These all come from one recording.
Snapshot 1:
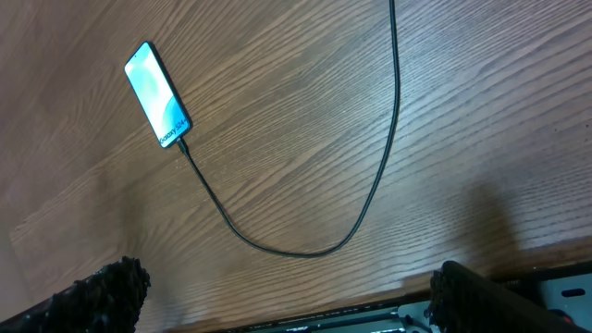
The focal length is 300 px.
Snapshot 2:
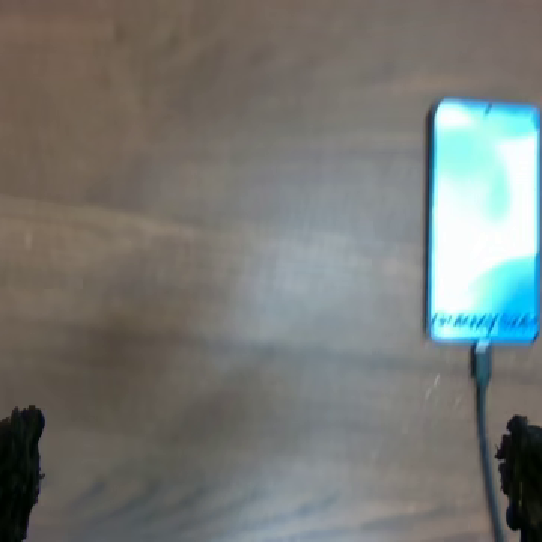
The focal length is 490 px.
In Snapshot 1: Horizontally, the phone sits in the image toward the left.
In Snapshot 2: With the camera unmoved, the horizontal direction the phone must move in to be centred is left.
